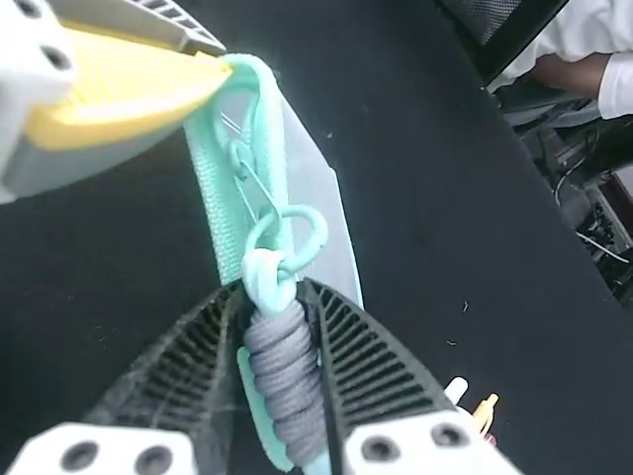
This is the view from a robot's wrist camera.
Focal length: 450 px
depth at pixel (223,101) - 147mm
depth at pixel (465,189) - 406mm
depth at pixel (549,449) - 363mm
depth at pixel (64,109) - 84mm
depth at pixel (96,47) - 102mm
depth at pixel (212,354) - 100mm
